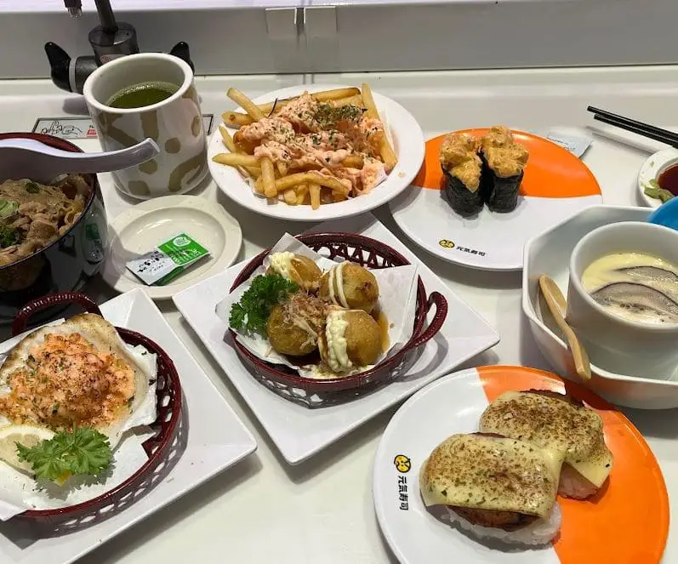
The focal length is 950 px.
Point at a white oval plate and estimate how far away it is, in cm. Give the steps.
Position in the image: (337, 210)
Endpoints: (218, 185), (424, 149)
Size in pixels = √((424 − 218)² + (185 − 149)²) = 209 px
Physical size ≈ 15.0 cm
Distance = focal length × physical size ÷ size in pixels = 950 × 15.0 ÷ 209 = 68.2 cm
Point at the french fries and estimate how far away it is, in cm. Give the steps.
Position in the image: (311, 162)
Endpoints: (214, 156), (393, 150)
Size in pixels = √((393 − 214)² + (156 − 150)²) = 179 px
Physical size ≈ 12.8 cm
Distance = focal length × physical size ÷ size in pixels = 950 × 12.8 ÷ 179 = 67.9 cm
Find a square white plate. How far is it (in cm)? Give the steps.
Position in the image: (346, 416)
Endpoints: (221, 367), (497, 339)
Size in pixels = √((497 − 221)² + (367 − 339)²) = 277 px
Physical size ≈ 17.1 cm
Distance = focal length × physical size ÷ size in pixels = 950 × 17.1 ÷ 277 = 58.6 cm
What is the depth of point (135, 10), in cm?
77.8
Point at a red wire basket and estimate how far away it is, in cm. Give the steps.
Position in the image: (158, 426)
Endpoints: (94, 302), (119, 504)
Size in pixels = √((119 − 94)² + (504 − 302)²) = 204 px
Physical size ≈ 11.9 cm
Distance = focal length × physical size ÷ size in pixels = 950 × 11.9 ÷ 204 = 55.4 cm
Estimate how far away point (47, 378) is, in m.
0.544
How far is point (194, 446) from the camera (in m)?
0.552
